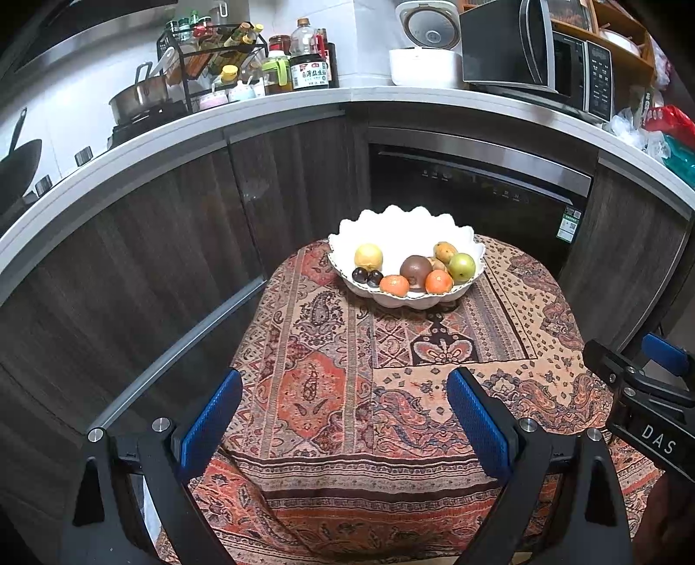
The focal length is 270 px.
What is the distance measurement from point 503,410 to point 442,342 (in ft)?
1.04

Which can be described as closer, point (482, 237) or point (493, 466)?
point (493, 466)

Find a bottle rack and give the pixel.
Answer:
(217, 65)

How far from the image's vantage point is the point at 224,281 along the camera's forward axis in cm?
53.3

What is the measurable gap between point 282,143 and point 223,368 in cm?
55.1

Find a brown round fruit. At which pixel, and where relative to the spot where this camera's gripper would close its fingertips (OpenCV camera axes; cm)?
(416, 267), offset (11.8, -7.9, 29.8)

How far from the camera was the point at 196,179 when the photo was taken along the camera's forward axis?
15.31 inches

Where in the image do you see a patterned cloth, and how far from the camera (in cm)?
(391, 374), 34.8 cm

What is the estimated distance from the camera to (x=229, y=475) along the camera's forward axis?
0.22 meters

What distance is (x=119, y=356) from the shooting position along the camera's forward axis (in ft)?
1.18

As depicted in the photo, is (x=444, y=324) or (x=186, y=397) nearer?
(x=444, y=324)

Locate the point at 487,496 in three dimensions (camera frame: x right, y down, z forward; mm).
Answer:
(159, 225, 203)

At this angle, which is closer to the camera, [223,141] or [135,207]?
[135,207]

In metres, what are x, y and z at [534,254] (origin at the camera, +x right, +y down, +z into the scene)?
(0.489, -0.104, 0.555)

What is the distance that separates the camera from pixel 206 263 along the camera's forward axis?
1.574ft

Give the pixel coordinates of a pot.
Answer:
(139,100)

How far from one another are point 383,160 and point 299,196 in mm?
264

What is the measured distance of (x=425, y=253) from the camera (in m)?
0.52

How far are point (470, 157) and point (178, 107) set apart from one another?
0.73 m

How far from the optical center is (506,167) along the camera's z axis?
0.48 metres

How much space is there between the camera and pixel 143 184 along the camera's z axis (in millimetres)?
309

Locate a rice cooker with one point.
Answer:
[426,48]

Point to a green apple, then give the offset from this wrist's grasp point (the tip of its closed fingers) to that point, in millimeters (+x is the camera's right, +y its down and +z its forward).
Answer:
[461,267], offset (195, -80, 282)
